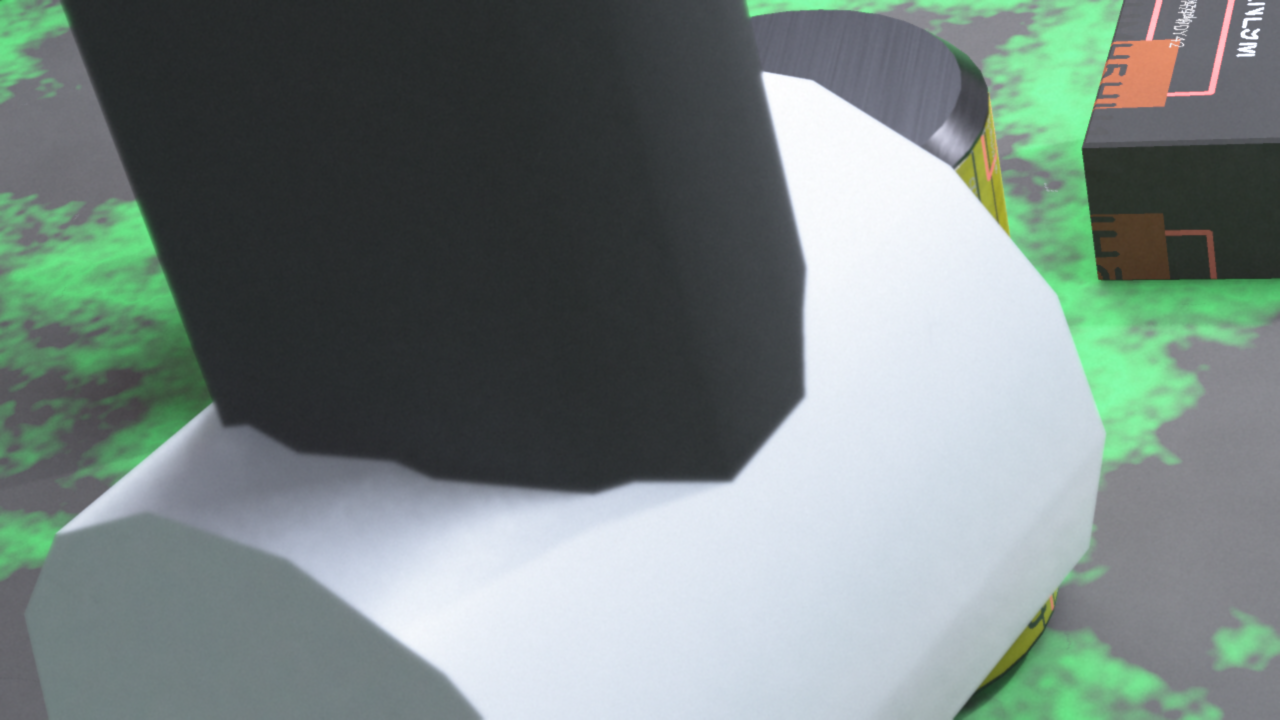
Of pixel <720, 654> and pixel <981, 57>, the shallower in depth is pixel <720, 654>.
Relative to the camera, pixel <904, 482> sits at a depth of 28cm.
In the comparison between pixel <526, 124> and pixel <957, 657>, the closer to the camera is pixel <526, 124>.
